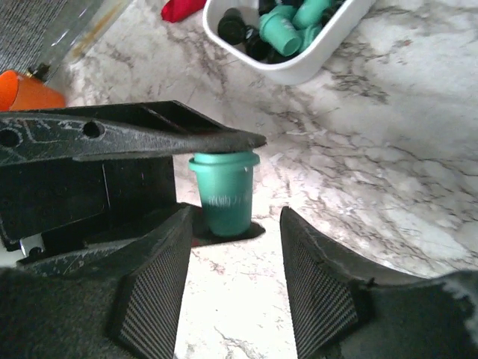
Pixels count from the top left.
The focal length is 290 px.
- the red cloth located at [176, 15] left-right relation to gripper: left
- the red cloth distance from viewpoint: 43.6 centimeters
